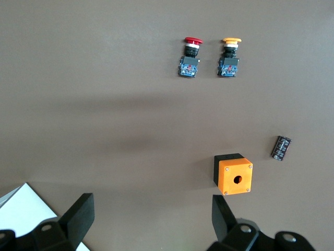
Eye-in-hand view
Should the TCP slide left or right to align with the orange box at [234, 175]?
Right.
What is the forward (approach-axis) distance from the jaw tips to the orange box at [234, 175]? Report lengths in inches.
12.0 inches.
